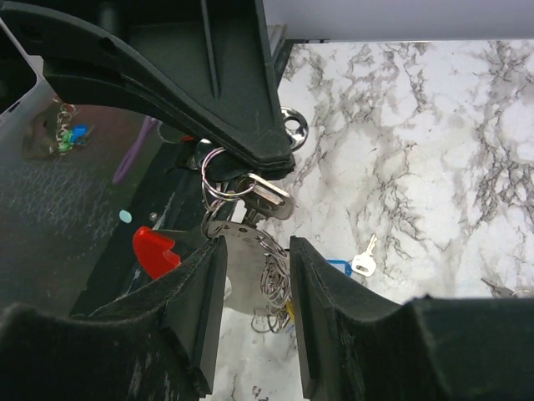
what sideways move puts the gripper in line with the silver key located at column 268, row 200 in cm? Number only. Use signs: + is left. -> -0.5
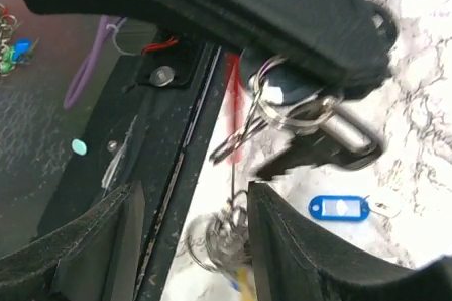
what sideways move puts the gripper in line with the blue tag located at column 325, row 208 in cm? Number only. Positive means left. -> -10.4
